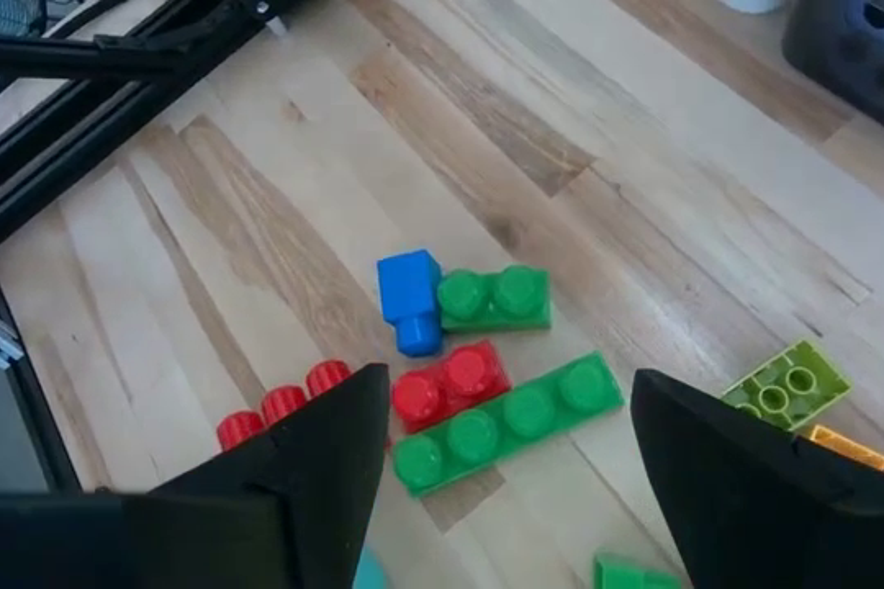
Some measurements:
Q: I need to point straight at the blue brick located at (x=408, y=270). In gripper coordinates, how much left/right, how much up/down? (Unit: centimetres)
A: Left by 4.3 centimetres / down by 3.9 centimetres
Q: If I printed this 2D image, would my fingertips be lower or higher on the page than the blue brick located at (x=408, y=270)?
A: Lower
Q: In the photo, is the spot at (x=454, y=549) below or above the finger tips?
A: Below
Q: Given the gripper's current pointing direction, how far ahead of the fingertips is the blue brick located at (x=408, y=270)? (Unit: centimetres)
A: 20.1 centimetres
